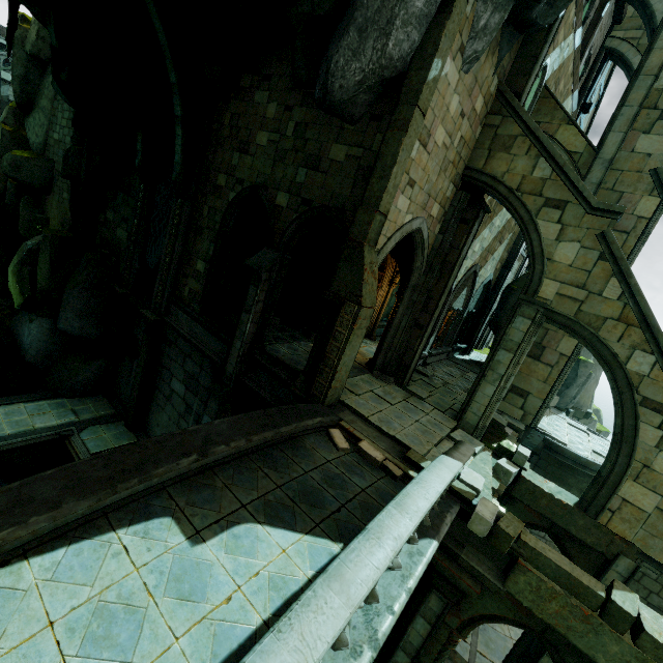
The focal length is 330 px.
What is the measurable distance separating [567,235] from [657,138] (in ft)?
20.4

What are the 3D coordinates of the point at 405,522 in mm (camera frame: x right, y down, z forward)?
(827, 2134, 3701)

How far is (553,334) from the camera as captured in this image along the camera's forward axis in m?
13.1

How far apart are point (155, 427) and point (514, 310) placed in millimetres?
15063

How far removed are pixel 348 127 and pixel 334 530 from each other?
933cm

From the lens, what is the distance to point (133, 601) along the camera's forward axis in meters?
3.56

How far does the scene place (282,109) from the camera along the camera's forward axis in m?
10.2

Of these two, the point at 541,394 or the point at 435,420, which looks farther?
the point at 541,394

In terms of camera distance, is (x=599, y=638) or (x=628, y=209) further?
(x=628, y=209)

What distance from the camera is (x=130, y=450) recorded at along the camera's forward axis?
16.3 ft

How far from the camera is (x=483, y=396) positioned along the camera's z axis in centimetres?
1064

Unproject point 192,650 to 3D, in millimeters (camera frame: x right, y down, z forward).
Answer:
(-1403, 3208, 3338)

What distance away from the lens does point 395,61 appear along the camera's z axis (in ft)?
25.0

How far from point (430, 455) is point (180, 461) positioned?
20.4 feet

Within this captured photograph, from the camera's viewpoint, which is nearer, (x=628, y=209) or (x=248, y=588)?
(x=248, y=588)

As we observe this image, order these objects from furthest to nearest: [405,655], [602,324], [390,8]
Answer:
[602,324] > [405,655] > [390,8]

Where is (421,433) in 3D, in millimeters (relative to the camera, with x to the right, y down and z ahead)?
(2591, 2951, 9586)

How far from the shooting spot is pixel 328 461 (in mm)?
7027

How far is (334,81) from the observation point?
8.05m

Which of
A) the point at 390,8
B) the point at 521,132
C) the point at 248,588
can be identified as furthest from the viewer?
the point at 521,132

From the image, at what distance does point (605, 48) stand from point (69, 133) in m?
31.0

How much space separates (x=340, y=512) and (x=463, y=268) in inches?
512

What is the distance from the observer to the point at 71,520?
156 inches
